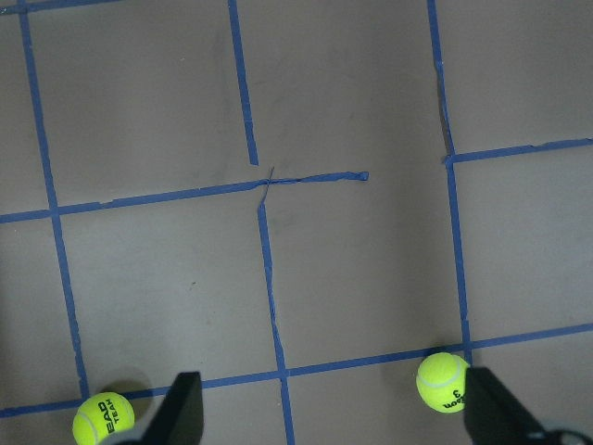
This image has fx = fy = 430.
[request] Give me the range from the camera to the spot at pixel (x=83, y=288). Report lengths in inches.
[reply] 20.6 in
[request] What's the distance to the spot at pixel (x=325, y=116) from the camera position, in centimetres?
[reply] 52.0 cm
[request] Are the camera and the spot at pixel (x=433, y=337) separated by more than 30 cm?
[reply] yes
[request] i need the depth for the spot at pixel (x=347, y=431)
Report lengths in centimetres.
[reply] 55.3 cm
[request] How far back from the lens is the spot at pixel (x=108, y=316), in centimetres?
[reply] 52.6 cm
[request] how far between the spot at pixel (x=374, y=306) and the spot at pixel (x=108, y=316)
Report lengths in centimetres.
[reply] 32.8 cm
